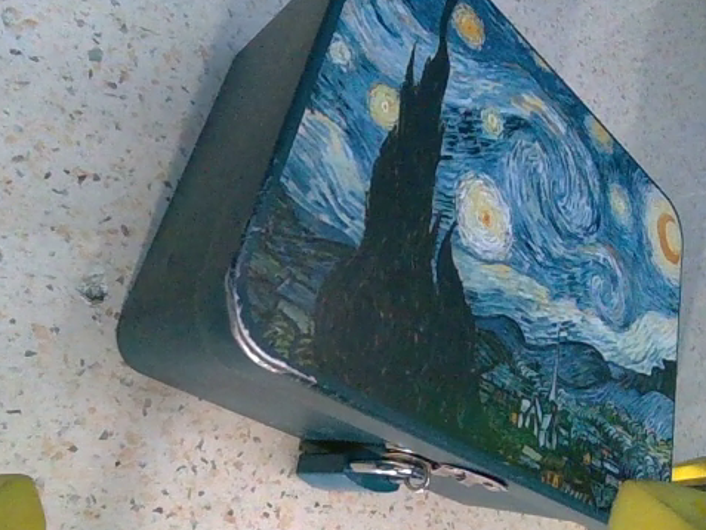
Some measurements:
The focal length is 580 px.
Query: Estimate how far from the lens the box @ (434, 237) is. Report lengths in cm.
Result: 14.0
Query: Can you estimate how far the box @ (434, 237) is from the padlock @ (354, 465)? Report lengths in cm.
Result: 7.5
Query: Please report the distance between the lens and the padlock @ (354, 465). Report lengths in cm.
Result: 16.9
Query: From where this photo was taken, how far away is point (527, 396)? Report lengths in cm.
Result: 15.2
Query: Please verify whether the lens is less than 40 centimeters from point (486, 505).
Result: yep
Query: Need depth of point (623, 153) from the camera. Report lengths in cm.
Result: 21.4
